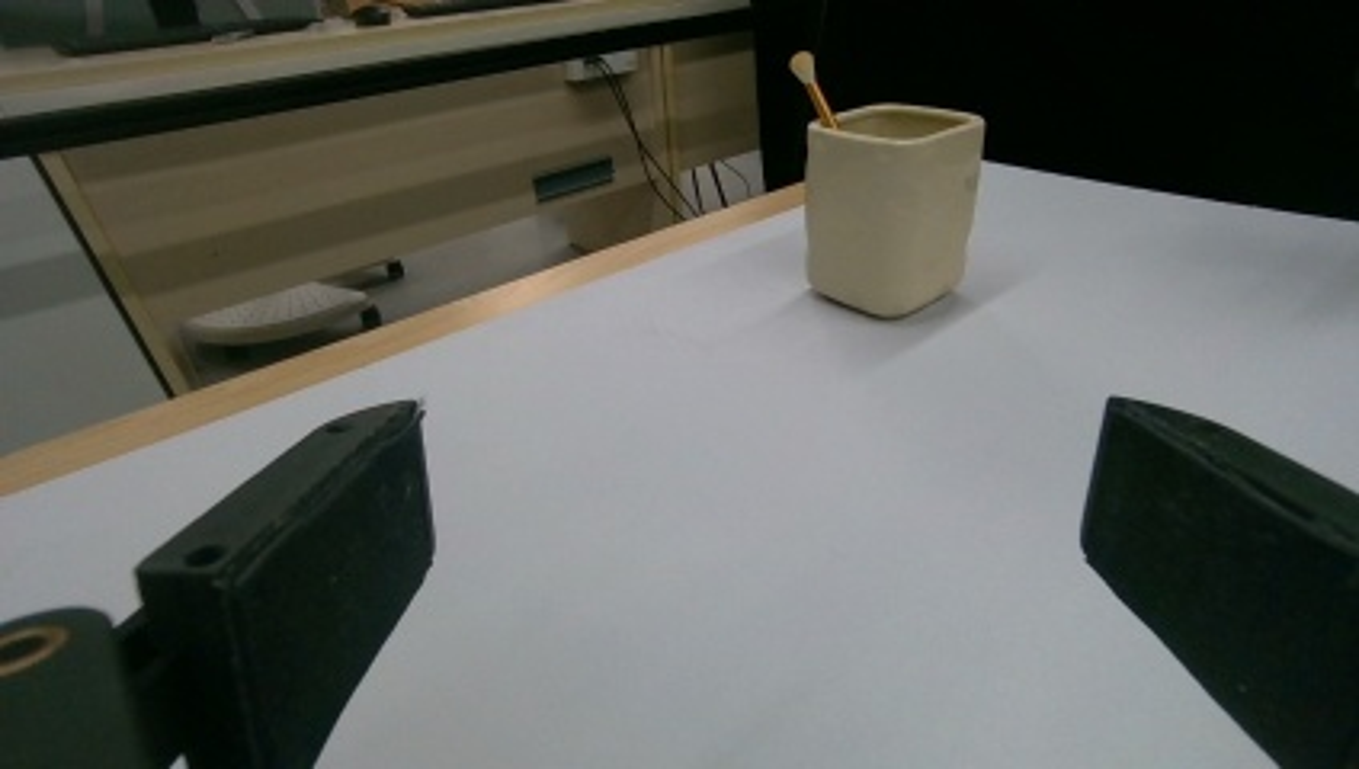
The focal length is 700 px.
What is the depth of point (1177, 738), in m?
0.20
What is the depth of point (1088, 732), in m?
0.20
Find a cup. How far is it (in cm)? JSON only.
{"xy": [892, 168], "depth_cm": 36.8}
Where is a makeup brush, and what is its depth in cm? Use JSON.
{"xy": [806, 65], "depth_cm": 39.4}
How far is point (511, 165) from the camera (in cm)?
150.7
